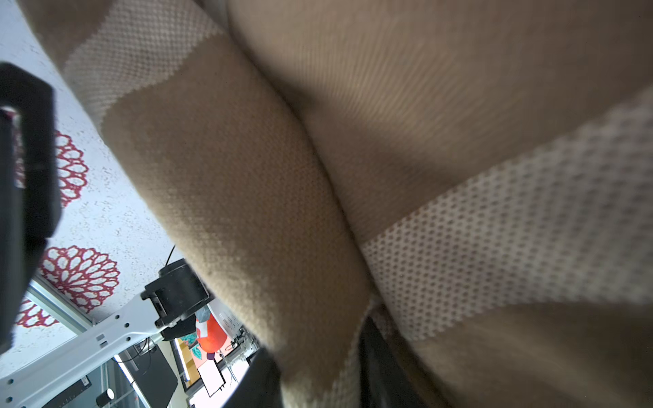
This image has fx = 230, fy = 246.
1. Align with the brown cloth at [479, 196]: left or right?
Right.
